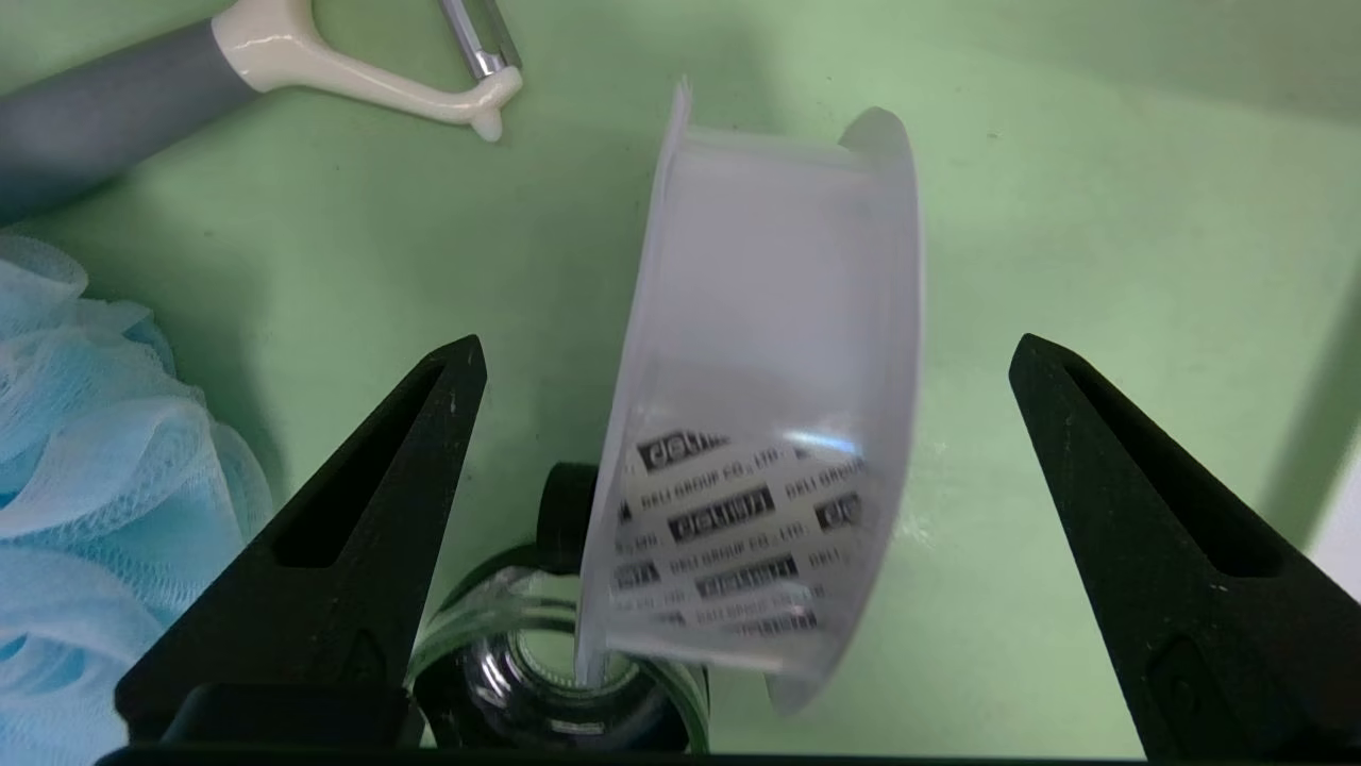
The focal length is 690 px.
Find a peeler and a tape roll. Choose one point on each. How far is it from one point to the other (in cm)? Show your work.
Peeler: at (318, 64), depth ≈ 16.6 cm
Tape roll: at (765, 372), depth ≈ 8.6 cm
Difference in the image plane ≈ 12.5 cm
Depth difference = 16.6 - 8.6 = 8.0 cm
Distance = sqrt(difference in the image plane^2 + depth difference^2) = sqrt(12.5^2 + 8.0^2) = 14.8 cm
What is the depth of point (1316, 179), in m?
0.177
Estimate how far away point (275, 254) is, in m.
0.184
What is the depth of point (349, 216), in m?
0.183
